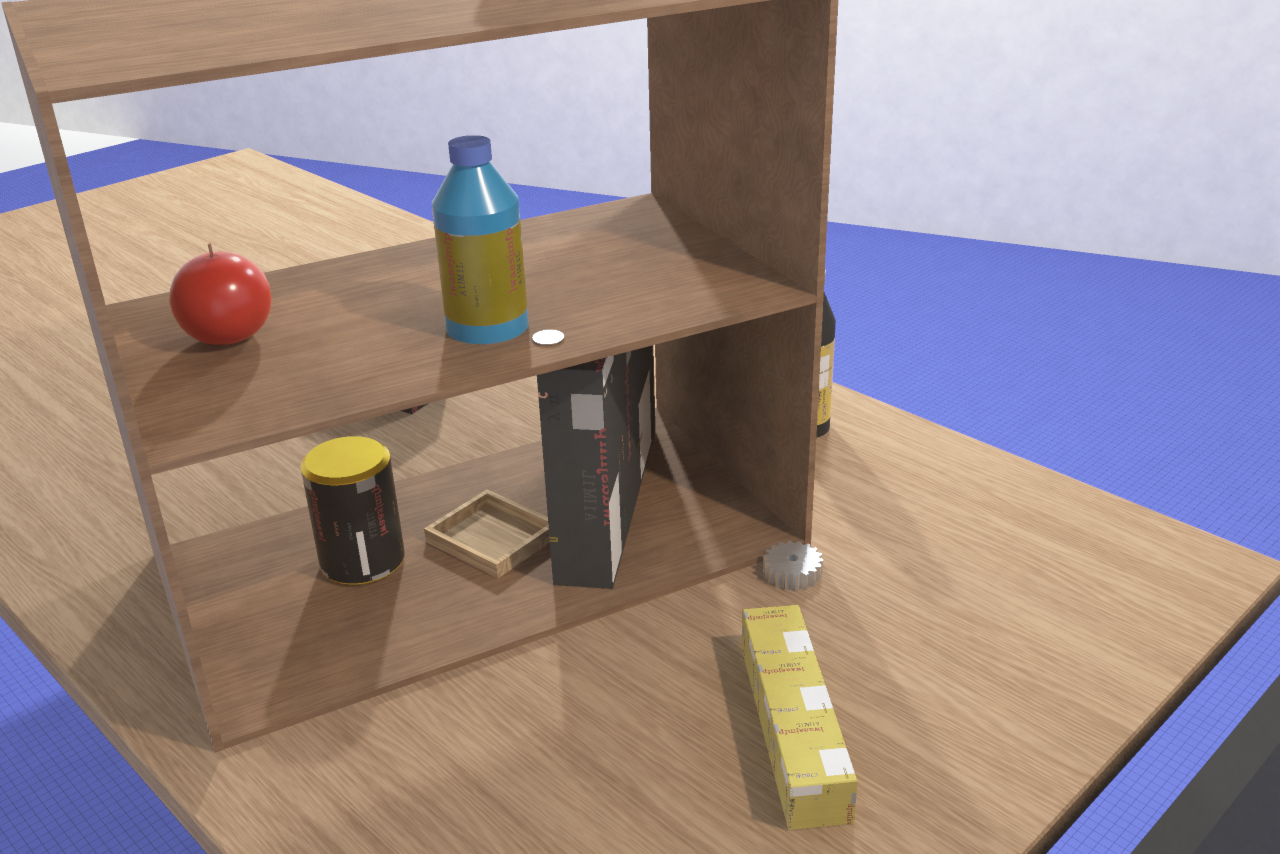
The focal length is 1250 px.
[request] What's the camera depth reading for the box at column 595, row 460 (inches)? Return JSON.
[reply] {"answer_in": 39.2}
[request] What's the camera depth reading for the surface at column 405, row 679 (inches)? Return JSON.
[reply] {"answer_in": 38.1}
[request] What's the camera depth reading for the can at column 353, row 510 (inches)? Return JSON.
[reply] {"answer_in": 40.6}
